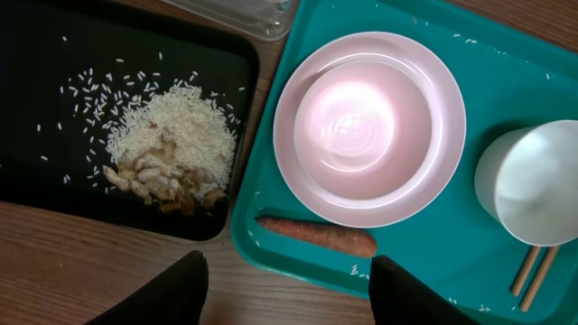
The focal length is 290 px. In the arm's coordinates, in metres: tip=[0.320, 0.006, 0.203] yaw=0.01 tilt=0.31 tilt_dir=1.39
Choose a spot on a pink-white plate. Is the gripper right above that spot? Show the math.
Pink-white plate: at (377, 171)
Going straight down, the gripper lands at: (276, 166)
Error right in the image ~ 0.101 m
Error up in the image ~ -0.004 m
Image right, in the arm's axes = (cos(yaw), sin(yaw)) = (cos(0.01), sin(0.01)) = (1.000, 0.010)
Image up, in the arm's axes = (-sin(yaw), cos(yaw)) = (-0.010, 1.000)
Move = error right * image right + error up * image up = 0.101 * (1.000, 0.010) + (-0.004) * (-0.010, 1.000) = (0.101, -0.003) m
Goal = tip + move = (0.320, 0.006) + (0.101, -0.003) = (0.421, 0.003) m
Length of the move = sqrt(0.101**2 + (-0.003)**2) = 0.101 m
Lined up (within 0.02 m)? 0.101 >= 0.02, so no
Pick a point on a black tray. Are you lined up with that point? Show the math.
Black tray: at (111, 32)
Going straight down, the gripper lands at: (276, 166)
Error right in the image ~ -0.155 m
Error up in the image ~ 0.127 m
Image right, in the arm's axes = (cos(yaw), sin(yaw)) = (cos(0.01), sin(0.01)) = (1.000, 0.010)
Image up, in the arm's axes = (-sin(yaw), cos(yaw)) = (-0.010, 1.000)
Move = error right * image right + error up * image up = -0.155 * (1.000, 0.010) + 0.127 * (-0.010, 1.000) = (-0.156, 0.125) m
Goal = tip + move = (0.320, 0.006) + (-0.156, 0.125) = (0.164, 0.131) m
Length of the move = sqrt((-0.156)**2 + 0.125**2) = 0.200 m
Lined up (within 0.02 m)? 0.200 >= 0.02, so no
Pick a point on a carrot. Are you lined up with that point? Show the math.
Carrot: at (348, 240)
Going straight down, the gripper lands at: (276, 166)
Error right in the image ~ 0.070 m
Error up in the image ~ -0.072 m
Image right, in the arm's axes = (cos(yaw), sin(yaw)) = (cos(0.01), sin(0.01)) = (1.000, 0.010)
Image up, in the arm's axes = (-sin(yaw), cos(yaw)) = (-0.010, 1.000)
Move = error right * image right + error up * image up = 0.070 * (1.000, 0.010) + (-0.072) * (-0.010, 1.000) = (0.071, -0.071) m
Goal = tip + move = (0.320, 0.006) + (0.071, -0.071) = (0.391, -0.065) m
Length of the move = sqrt(0.071**2 + (-0.071)**2) = 0.100 m
Lined up (within 0.02 m)? 0.100 >= 0.02, so no
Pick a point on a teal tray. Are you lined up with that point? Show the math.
Teal tray: at (450, 244)
Going straight down, the gripper lands at: (276, 166)
Error right in the image ~ 0.193 m
Error up in the image ~ -0.090 m
Image right, in the arm's axes = (cos(yaw), sin(yaw)) = (cos(0.01), sin(0.01)) = (1.000, 0.010)
Image up, in the arm's axes = (-sin(yaw), cos(yaw)) = (-0.010, 1.000)
Move = error right * image right + error up * image up = 0.193 * (1.000, 0.010) + (-0.090) * (-0.010, 1.000) = (0.194, -0.088) m
Goal = tip + move = (0.320, 0.006) + (0.194, -0.088) = (0.514, -0.082) m
Length of the move = sqrt(0.194**2 + (-0.088)**2) = 0.213 m
Lined up (within 0.02 m)? 0.213 >= 0.02, so no
